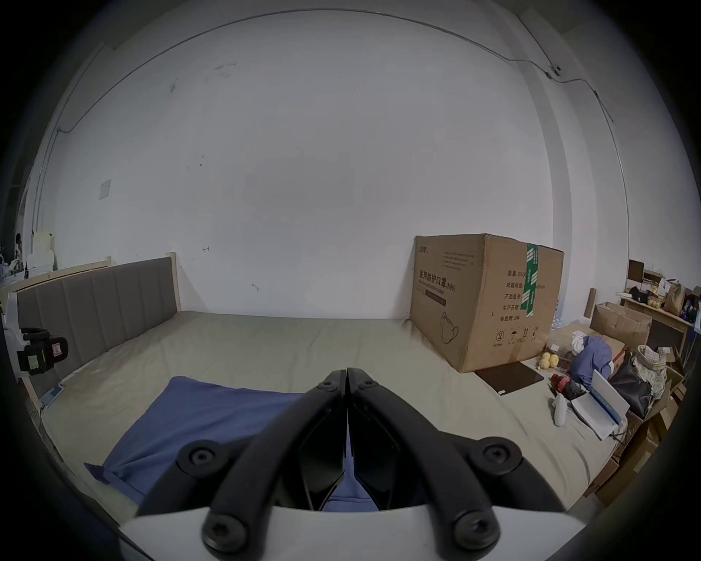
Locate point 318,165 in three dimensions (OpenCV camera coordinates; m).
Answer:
(-0.177, -0.637, 1.026)

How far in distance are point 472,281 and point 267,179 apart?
1111 mm

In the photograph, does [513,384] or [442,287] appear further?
[442,287]

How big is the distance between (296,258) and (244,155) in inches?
27.62

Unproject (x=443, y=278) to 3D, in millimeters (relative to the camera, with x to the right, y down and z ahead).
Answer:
(397, -12, 829)

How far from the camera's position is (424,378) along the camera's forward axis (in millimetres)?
619

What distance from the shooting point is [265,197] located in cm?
103.0

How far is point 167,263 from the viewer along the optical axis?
3.093 ft

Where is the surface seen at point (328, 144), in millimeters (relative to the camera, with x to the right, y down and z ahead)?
(-125, -770, 1006)

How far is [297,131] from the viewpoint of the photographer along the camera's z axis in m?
0.97

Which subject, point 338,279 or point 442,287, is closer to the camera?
point 442,287

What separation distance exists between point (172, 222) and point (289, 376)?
1231mm

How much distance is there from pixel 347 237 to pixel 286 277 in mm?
402

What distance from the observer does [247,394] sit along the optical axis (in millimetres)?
473

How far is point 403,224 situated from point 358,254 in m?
0.31

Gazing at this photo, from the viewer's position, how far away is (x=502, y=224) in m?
1.18

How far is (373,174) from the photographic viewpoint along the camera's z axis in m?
1.06

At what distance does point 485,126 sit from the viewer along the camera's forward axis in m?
1.03

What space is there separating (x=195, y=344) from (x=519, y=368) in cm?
134.1

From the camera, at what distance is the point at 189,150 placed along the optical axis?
903mm

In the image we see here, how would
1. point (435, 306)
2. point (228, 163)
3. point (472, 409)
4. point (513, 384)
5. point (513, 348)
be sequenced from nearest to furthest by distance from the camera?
point (472, 409) → point (513, 384) → point (513, 348) → point (435, 306) → point (228, 163)

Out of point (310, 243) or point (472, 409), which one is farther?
point (310, 243)

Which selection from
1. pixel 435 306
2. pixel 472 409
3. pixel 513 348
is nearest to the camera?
pixel 472 409
